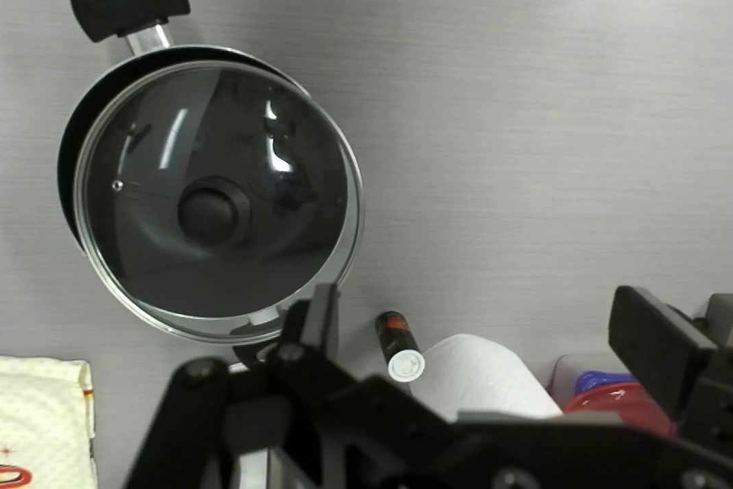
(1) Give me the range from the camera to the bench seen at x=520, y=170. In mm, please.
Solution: Estimated at 582mm.
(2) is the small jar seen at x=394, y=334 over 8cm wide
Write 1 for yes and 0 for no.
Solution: 0
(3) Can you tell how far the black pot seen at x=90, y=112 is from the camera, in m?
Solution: About 0.396m from the camera.
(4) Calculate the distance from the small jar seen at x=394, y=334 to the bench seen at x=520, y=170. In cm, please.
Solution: Close to 23.9cm.
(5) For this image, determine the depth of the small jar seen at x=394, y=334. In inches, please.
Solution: It's roughly 22.0in from the lens.
